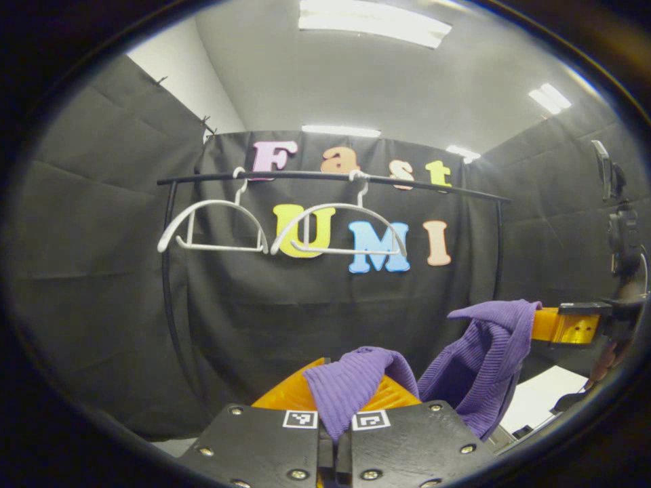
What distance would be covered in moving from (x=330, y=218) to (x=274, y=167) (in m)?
0.53

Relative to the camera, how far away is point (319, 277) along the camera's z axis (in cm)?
101.9

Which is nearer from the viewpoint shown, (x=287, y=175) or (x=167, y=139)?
(x=287, y=175)

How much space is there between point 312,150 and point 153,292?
128.4cm

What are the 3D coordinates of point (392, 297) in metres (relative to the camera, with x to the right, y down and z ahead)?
(0.333, 0.304, 1.007)

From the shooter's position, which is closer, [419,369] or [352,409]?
[352,409]

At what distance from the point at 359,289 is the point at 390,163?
0.86 meters

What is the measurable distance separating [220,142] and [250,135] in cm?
22.8

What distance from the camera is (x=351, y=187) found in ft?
3.62

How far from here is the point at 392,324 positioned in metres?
0.98

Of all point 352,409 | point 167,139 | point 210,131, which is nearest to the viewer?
point 352,409

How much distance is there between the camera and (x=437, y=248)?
106.0 cm

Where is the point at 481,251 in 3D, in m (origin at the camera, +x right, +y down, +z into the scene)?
(0.903, 0.044, 1.024)

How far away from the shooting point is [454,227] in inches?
43.07

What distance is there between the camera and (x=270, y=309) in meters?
0.99

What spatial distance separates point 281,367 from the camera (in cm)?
93.7

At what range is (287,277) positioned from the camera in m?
1.01
